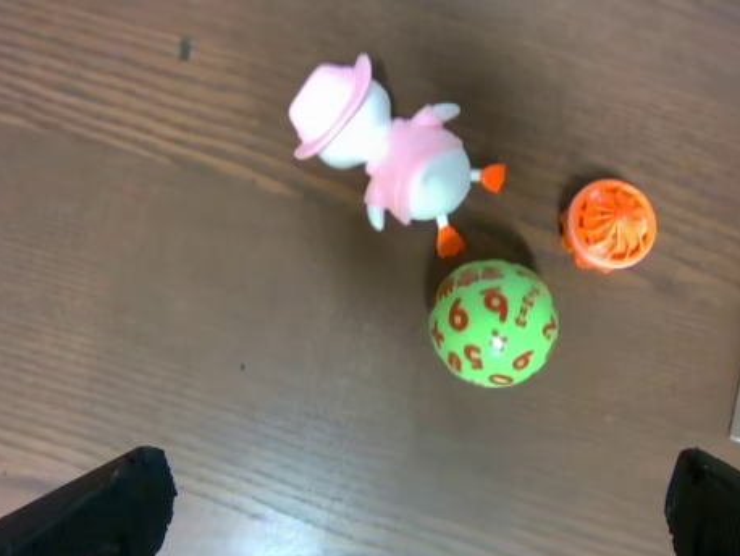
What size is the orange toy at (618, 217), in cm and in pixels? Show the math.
Physical size ≈ 5.6 cm
Opposite edges: (575, 260), (642, 194)
Size in pixels = √((642 - 575)² + (260 - 194)²) = 94 px
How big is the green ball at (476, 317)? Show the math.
Physical size ≈ 6.1 cm
Opposite edges: (435, 304), (553, 343)
Size in pixels = √((553 - 435)² + (343 - 304)²) = 124 px
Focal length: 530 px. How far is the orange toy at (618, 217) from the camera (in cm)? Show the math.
Depth = focal length × physical size / size in pixels = 530 × 5.6 / 94 = 31.6 cm
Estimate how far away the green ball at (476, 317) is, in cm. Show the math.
Depth = focal length × physical size / size in pixels = 530 × 6.1 / 124 = 26.1 cm
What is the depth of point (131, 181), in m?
0.308
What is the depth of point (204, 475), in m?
0.287
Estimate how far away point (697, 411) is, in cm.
31.4
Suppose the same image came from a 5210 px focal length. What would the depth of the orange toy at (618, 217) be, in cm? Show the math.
Depth = focal length × physical size / size in pixels = 5210 × 5.6 / 94 = 310.4 cm
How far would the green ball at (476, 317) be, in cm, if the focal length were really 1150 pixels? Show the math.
Depth = focal length × physical size / size in pixels = 1150 × 6.1 / 124 = 56.6 cm
